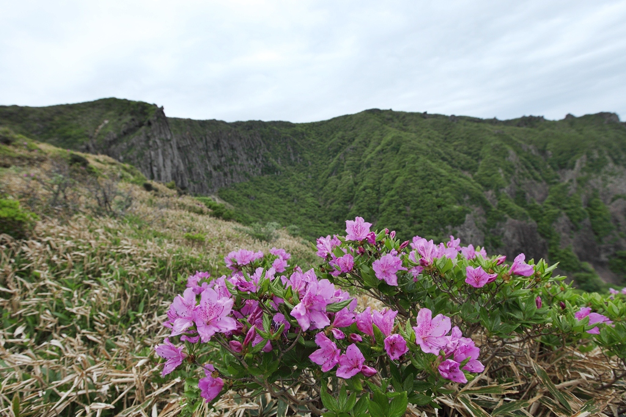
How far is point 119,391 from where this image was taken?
234cm

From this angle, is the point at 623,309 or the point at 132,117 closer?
the point at 623,309

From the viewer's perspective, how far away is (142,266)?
4059 millimetres

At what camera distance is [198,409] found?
72.7 inches

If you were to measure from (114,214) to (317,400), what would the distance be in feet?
22.7

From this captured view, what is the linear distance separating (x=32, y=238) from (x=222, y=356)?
470 centimetres

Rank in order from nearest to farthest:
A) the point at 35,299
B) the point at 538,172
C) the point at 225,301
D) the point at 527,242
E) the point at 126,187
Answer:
the point at 225,301
the point at 35,299
the point at 126,187
the point at 527,242
the point at 538,172

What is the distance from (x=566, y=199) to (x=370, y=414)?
3913 inches

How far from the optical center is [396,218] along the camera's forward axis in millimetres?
57688

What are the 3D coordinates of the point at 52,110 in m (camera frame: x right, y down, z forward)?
(-60.29, -22.62, 58.12)

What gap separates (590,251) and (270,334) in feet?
310

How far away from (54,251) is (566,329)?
618 cm

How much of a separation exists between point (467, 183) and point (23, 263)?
76.1 metres

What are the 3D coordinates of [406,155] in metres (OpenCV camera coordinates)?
(27.24, -15.36, 73.44)

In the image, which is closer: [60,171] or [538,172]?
[60,171]

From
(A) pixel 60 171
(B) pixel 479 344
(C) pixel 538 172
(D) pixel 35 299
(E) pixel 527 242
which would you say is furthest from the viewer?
(C) pixel 538 172

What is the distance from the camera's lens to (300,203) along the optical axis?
79.4 m

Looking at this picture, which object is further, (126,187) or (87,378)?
(126,187)

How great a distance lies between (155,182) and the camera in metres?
18.6

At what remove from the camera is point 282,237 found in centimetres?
1110

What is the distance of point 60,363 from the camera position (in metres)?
2.52

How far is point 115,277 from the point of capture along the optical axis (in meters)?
3.75

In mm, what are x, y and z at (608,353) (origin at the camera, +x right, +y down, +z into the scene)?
(1996, 978, 1697)
